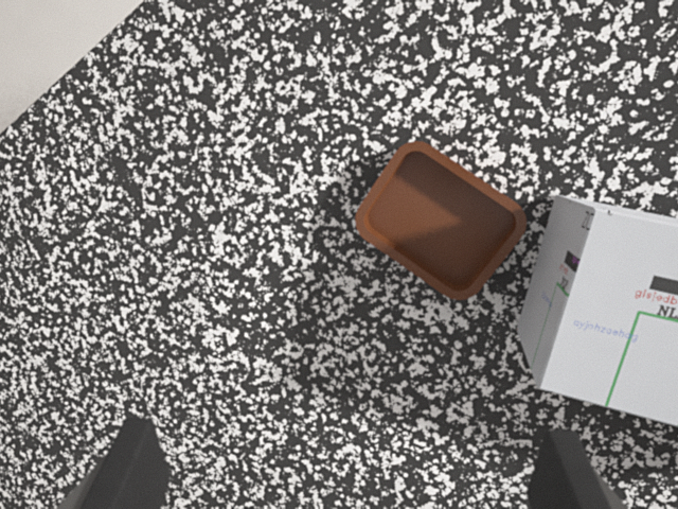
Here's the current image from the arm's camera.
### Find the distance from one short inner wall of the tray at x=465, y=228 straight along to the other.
approx. 6 cm

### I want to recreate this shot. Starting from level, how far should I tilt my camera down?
approx. 73°

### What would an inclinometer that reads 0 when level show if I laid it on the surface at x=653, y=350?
approx. 0°

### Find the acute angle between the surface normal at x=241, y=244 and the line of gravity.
approx. 0°

